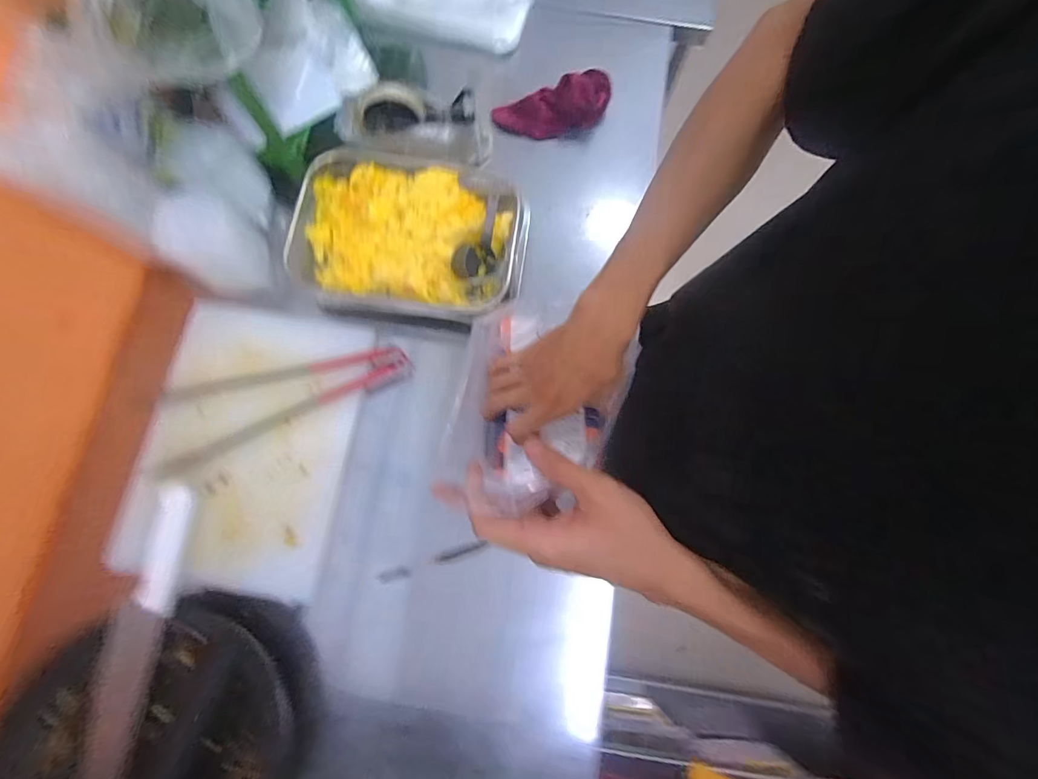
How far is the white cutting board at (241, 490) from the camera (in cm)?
55.1
